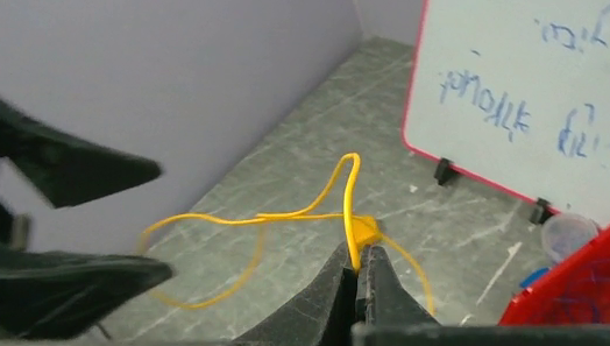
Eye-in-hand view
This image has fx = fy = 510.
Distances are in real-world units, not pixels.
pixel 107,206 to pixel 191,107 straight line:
20.0 cm.
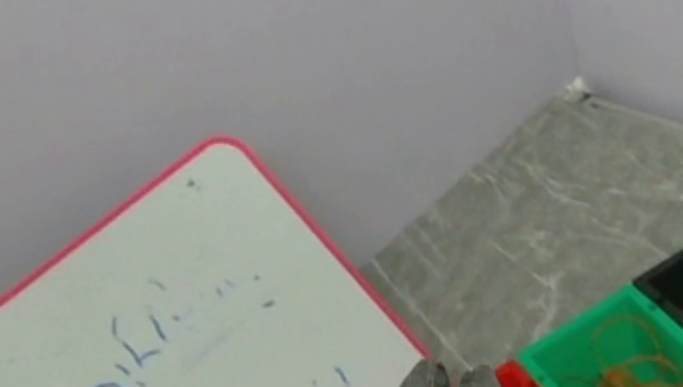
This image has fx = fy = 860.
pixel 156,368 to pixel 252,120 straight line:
25.3 cm.
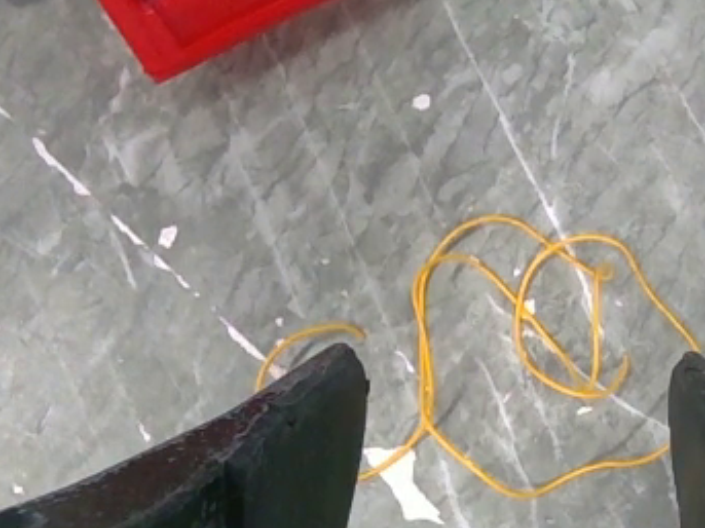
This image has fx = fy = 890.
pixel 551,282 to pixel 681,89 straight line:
10.2 cm.
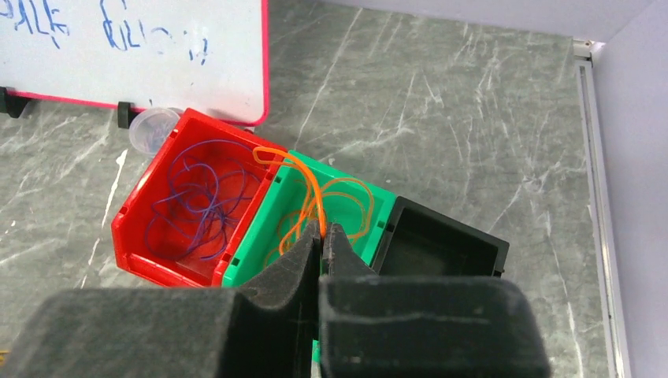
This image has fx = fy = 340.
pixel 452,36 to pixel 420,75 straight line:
8.9 cm.
